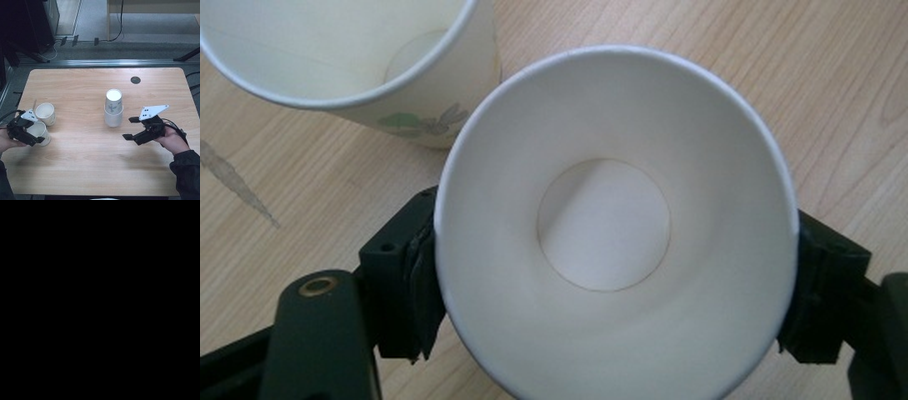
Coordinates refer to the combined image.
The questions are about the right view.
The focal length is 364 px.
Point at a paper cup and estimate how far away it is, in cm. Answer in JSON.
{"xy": [615, 225], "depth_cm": 13.2}
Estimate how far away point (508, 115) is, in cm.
8.5
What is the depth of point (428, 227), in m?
0.078
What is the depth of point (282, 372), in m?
0.049
